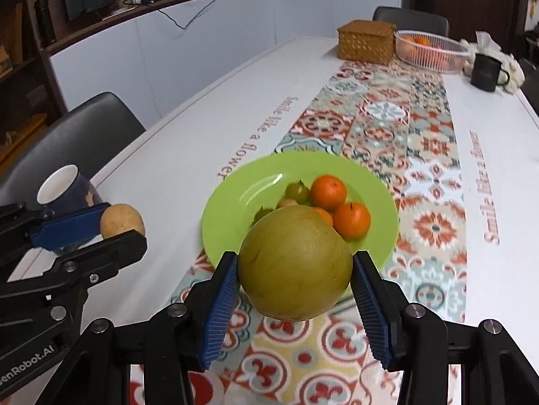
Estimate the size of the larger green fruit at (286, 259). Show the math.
Physical size ≈ 4.5 cm
Edge pixels: (254, 225), (330, 307)
Size in pixels = √((330 - 254)² + (307 - 225)²) = 112 px
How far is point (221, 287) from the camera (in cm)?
8.8
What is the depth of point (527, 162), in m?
0.38
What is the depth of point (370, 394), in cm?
17.4
